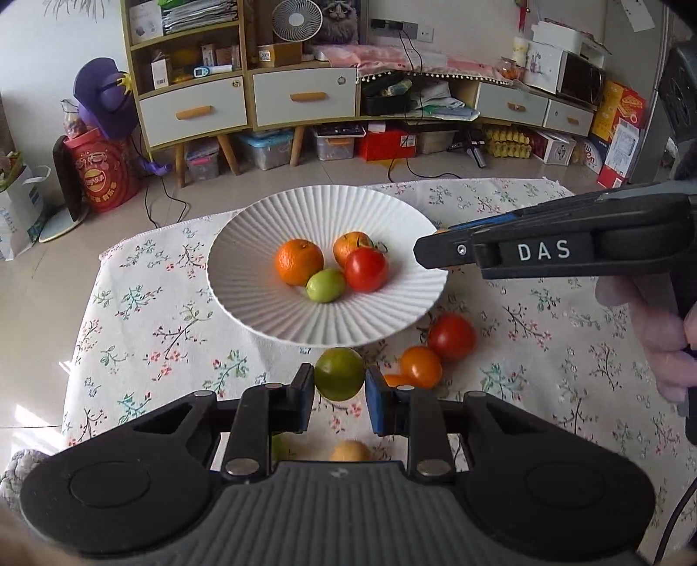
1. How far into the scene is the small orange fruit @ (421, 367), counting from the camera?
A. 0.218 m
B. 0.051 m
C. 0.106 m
A.
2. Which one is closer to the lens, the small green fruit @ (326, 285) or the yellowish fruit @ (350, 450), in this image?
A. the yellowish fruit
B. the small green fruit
A.
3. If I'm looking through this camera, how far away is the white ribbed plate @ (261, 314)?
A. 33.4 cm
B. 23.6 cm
B.
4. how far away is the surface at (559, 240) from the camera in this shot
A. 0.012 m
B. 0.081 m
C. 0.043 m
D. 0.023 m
B.
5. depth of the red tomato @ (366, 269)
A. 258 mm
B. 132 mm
A.
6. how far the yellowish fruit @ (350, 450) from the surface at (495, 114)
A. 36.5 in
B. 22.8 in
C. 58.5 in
C.
